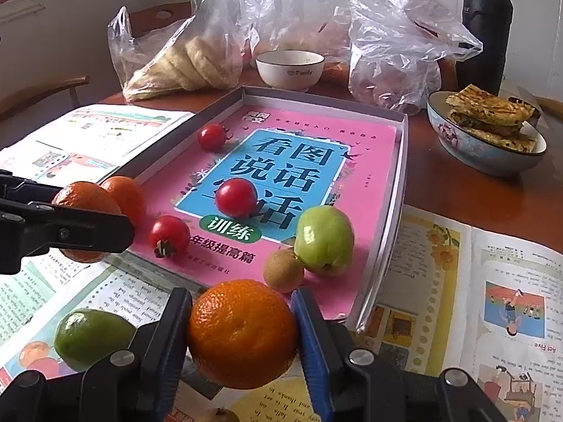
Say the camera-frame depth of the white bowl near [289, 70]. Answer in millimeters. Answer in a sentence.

The depth of the white bowl near [289, 70] is 453 millimeters.

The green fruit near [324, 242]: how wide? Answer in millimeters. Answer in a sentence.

The span of the green fruit near [324, 242] from edge to edge is 35 millimeters.

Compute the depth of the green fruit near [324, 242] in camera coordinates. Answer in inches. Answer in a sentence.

The green fruit near [324, 242] is at a depth of 7.2 inches.

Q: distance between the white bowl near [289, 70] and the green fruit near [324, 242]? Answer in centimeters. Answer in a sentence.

From the white bowl near [289, 70] to the green fruit near [324, 242] it is 35.5 centimeters.

